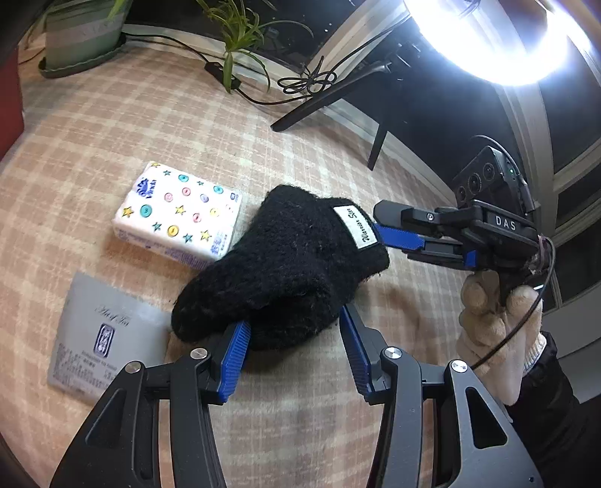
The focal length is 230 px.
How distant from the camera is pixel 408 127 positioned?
1.349 feet

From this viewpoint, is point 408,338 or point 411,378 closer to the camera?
point 411,378

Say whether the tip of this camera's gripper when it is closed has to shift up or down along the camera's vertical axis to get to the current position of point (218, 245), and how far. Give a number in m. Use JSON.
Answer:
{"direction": "up", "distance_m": 0.038}

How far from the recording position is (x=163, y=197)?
116 millimetres

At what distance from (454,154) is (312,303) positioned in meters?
0.598

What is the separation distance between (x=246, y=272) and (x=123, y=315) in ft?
0.257

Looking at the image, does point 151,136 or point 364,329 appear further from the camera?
point 151,136

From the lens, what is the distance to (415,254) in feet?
0.618

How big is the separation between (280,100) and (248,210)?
20.4 centimetres

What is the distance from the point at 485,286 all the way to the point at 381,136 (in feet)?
0.809

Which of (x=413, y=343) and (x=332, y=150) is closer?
(x=413, y=343)

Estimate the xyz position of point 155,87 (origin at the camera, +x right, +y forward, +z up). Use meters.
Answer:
(-0.156, 0.171, 0.181)

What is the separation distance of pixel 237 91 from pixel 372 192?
228 millimetres

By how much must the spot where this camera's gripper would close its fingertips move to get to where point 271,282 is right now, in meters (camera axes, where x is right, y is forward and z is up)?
(-0.012, -0.025, 0.021)

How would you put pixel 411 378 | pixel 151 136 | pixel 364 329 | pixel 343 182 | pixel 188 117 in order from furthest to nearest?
pixel 343 182 > pixel 188 117 > pixel 151 136 > pixel 364 329 > pixel 411 378

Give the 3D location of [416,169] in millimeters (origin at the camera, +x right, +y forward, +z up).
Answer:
(286, 483, 199)

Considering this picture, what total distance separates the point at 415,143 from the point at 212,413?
58.8 cm

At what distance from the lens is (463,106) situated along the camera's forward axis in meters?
0.329

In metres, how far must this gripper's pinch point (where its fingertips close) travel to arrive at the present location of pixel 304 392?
0.068

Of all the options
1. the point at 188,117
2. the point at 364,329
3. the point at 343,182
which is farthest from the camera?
the point at 343,182

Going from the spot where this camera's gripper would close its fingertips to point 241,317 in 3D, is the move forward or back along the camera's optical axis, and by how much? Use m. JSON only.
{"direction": "back", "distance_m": 0.031}

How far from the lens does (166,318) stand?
0.381 feet

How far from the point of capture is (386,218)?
7.15 inches

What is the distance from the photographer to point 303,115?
237 millimetres

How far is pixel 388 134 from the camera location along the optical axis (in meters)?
0.427

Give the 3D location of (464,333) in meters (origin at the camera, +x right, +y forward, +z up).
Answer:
(0.174, 0.185, -0.085)

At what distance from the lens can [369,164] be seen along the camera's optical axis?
1.076ft
